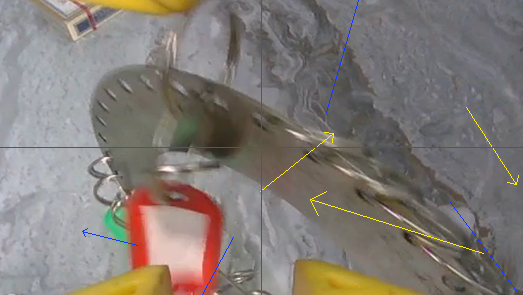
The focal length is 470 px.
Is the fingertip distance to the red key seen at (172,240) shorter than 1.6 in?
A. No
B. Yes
B.
